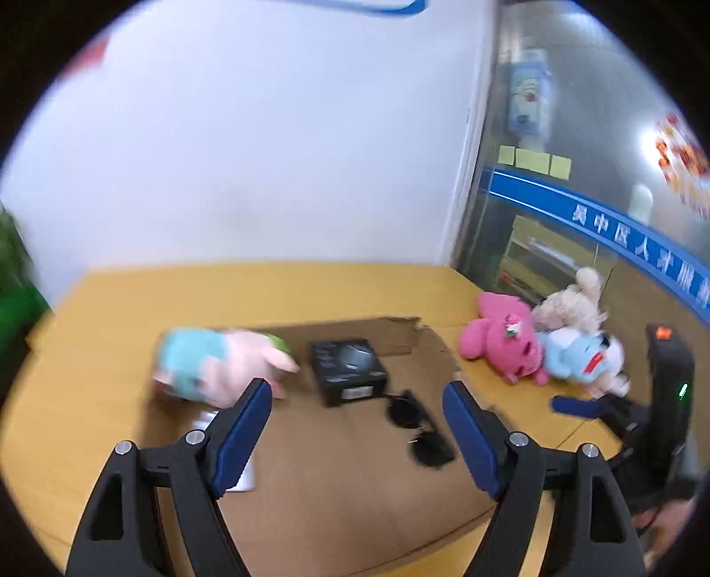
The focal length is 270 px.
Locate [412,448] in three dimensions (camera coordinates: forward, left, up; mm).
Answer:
(331, -77, -193)

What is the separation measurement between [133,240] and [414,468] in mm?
907

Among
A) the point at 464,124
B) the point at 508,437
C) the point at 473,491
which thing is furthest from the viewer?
the point at 464,124

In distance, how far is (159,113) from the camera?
1.477 feet

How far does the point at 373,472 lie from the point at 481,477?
0.894 ft

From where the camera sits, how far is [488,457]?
69mm

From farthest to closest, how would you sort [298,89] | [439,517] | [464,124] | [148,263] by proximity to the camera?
[464,124]
[148,263]
[298,89]
[439,517]

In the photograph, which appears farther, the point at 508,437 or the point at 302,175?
the point at 302,175

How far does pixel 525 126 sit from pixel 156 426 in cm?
124.4

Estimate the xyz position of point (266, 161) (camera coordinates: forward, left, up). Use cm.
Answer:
(65.4, 25.2, 40.7)

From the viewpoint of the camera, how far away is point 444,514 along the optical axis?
0.813ft

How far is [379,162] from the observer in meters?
0.766

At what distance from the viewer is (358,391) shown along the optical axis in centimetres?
38.0

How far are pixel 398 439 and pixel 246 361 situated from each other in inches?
8.98

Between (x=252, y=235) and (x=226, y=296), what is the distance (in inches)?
9.83

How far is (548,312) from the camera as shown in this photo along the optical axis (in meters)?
0.587

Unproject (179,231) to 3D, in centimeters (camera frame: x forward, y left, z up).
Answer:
(65.8, 51.9, 22.4)

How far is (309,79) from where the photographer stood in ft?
1.825

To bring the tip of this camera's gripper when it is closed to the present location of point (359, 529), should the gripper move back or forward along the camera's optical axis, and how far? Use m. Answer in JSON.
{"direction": "forward", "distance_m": 0.096}

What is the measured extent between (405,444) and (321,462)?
0.392 feet

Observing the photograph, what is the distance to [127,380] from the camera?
1.046 ft

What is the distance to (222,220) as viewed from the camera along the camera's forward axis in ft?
2.289

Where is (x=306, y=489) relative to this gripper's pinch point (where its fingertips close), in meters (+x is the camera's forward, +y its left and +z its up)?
(0.131, 0.057, -0.176)

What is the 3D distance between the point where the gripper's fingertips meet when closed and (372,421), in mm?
270

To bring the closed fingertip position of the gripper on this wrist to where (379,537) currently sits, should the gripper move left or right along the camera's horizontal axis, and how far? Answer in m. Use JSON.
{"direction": "right", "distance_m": 0.025}

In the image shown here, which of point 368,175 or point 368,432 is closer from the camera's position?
point 368,432

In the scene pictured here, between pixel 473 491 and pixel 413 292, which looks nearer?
pixel 473 491
